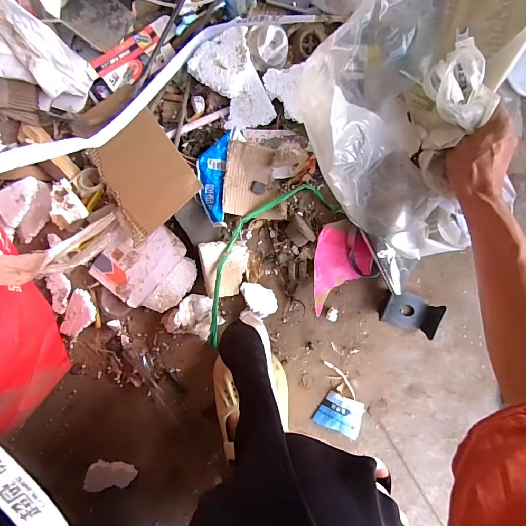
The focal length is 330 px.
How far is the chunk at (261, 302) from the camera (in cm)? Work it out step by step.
Endpoints: (247, 282), (263, 318)
True span ~ 5.5 cm
Span in pixels = sqrt((263 - 247)**2 + (318 - 282)**2) = 39 px
Depth = focal length * true span / span in pixels = 330 * 5.5 / 39 = 46.5 cm
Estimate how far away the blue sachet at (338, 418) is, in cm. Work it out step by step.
Endpoints: (314, 411), (360, 431)
True span ~ 7.6 cm
Span in pixels = sqrt((360 - 314)**2 + (431 - 411)**2) = 50 px
Depth = focal length * true span / span in pixels = 330 * 7.6 / 50 = 50.2 cm
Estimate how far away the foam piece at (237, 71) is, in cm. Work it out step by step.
Endpoints: (231, 27), (265, 125)
True span ~ 12.9 cm
Span in pixels = sqrt((265 - 231)**2 + (125 - 27)**2) = 104 px
Depth = focal length * true span / span in pixels = 330 * 12.9 / 104 = 40.9 cm
